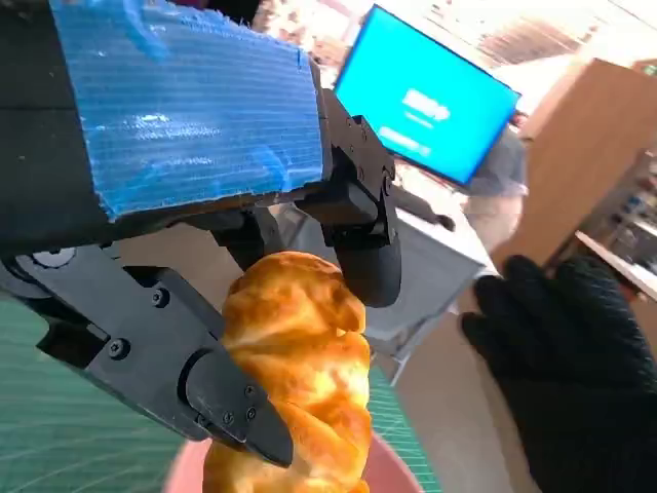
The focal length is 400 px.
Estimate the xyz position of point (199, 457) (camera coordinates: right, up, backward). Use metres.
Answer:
(-0.082, -0.133, -0.255)

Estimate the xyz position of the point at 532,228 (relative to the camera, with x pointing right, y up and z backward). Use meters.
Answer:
(1.646, 0.165, -3.220)

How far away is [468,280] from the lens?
1.010 m

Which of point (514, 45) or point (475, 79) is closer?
point (475, 79)

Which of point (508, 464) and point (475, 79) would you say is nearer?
point (475, 79)

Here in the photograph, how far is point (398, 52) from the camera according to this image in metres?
1.113

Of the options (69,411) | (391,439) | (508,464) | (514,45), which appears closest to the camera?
(69,411)

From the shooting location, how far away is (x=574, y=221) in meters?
2.993

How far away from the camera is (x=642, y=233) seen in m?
2.778

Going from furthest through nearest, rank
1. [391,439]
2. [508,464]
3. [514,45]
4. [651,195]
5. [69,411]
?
[514,45] → [651,195] → [508,464] → [391,439] → [69,411]

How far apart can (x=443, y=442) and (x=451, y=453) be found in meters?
0.049

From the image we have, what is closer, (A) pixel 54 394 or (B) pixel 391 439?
(A) pixel 54 394

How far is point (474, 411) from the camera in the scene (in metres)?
1.893

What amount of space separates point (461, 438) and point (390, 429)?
1397 mm

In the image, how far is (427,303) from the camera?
3.498ft

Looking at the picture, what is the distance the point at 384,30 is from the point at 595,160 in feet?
8.728

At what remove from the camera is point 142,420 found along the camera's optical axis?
13.68 inches

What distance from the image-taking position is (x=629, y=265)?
2.643 meters

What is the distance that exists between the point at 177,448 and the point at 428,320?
33.59 inches

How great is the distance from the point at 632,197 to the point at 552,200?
0.510 m

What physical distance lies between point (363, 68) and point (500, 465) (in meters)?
1.614

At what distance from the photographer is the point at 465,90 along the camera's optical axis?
1.208 meters

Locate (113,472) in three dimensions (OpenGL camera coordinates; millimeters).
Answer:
(-162, -170, -302)
